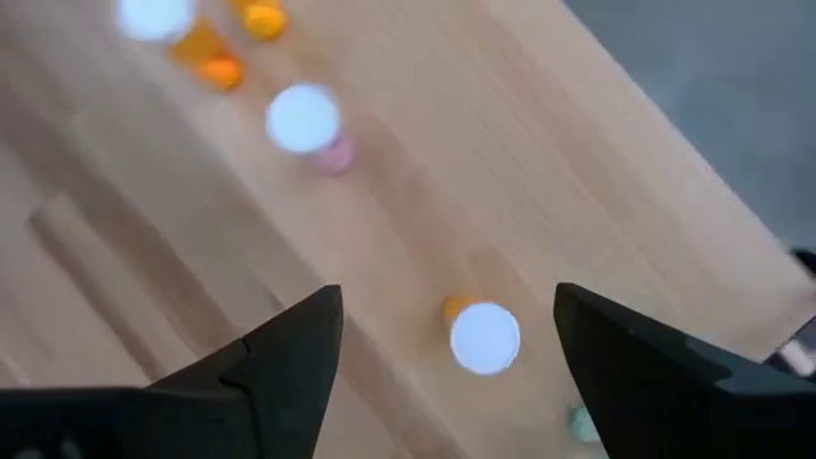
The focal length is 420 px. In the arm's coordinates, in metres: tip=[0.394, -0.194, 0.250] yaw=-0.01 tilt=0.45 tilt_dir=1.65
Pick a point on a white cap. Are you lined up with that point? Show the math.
White cap: at (486, 335)
Going straight down, the gripper lands at: (445, 283)
Gap right in the picture ≈ 0.013 m
Gap up in the picture ≈ -0.017 m
Picture right, in the arm's axes = (cos(yaw), sin(yaw)) = (cos(-0.01), sin(-0.01)) = (1.000, -0.010)
Picture up, in the arm's axes = (-sin(yaw), cos(yaw)) = (0.010, 1.000)
Move = gap right × picture right + gap up × picture up = 0.013 × (1.000, -0.010) + (-0.017) × (0.010, 1.000) = (0.013, -0.017) m
Goal = tip + move = (0.394, -0.194) + (0.013, -0.017) = (0.407, -0.211) m
Distance to move = √(0.013² + (-0.017)²) = 0.021 m
Lined up (within 0.02 m)? 0.021 ≥ 0.02, so no
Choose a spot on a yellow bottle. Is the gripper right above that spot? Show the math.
Yellow bottle: at (157, 21)
Going straight down, the gripper lands at: (445, 283)
Gap right in the picture ≈ -0.114 m
Gap up in the picture ≈ 0.104 m
Picture right, in the arm's axes = (cos(yaw), sin(yaw)) = (cos(-0.01), sin(-0.01)) = (1.000, -0.010)
Picture up, in the arm's axes = (-sin(yaw), cos(yaw)) = (0.010, 1.000)
Move = gap right × picture right + gap up × picture up = -0.114 × (1.000, -0.010) + 0.104 × (0.010, 1.000) = (-0.113, 0.105) m
Goal = tip + move = (0.394, -0.194) + (-0.113, 0.105) = (0.281, -0.089) m
Distance to move = √((-0.113)² + 0.105²) = 0.154 m
Lined up (within 0.02 m)? 0.154 ≥ 0.02, so no
